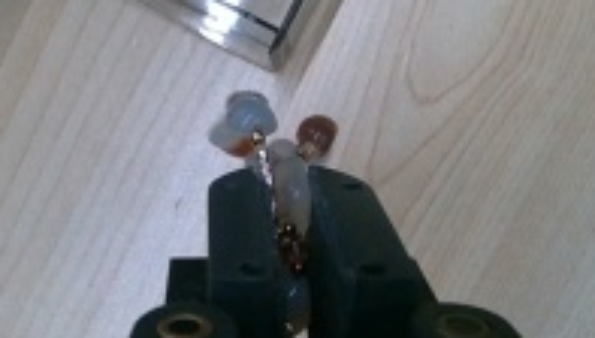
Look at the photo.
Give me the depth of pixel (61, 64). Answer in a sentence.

The camera is 7.8 inches from pixel (61, 64).

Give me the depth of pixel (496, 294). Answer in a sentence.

The camera is 7.6 inches from pixel (496, 294).

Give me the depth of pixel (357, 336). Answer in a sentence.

The camera is 3.1 inches from pixel (357, 336).

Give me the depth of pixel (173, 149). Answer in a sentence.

The camera is 7.8 inches from pixel (173, 149).

